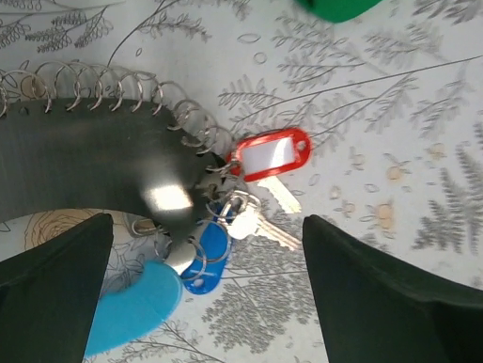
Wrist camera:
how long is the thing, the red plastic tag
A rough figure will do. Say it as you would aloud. Forty millimetres
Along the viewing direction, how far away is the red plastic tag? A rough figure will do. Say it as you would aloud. One hundred ninety-three millimetres
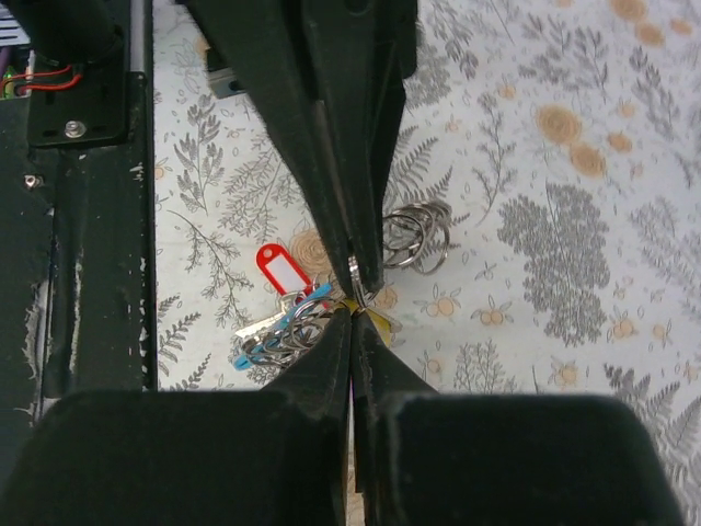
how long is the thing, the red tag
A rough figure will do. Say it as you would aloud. Forty-one millimetres
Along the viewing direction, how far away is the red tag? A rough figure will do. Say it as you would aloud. Three hundred one millimetres
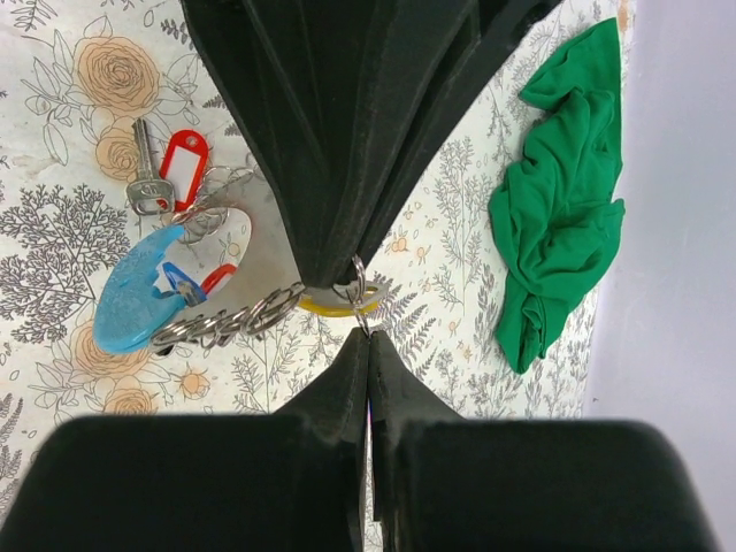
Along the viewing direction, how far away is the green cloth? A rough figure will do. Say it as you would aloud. Four hundred sixty-three millimetres
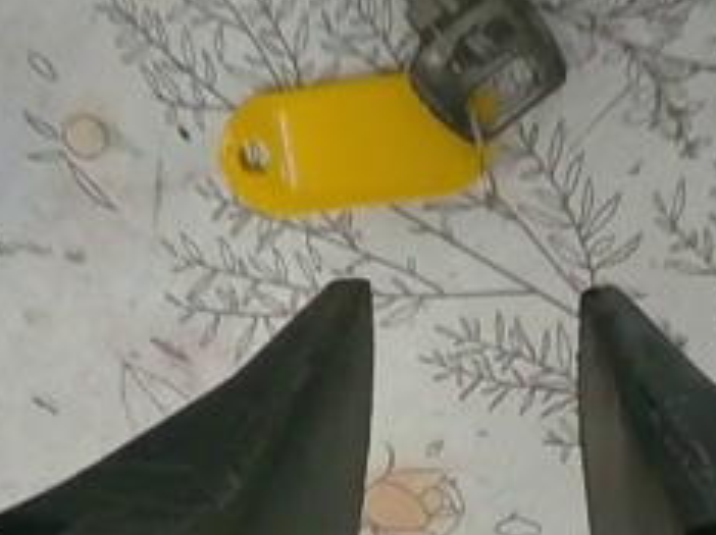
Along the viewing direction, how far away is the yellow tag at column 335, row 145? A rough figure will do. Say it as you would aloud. Two hundred six millimetres
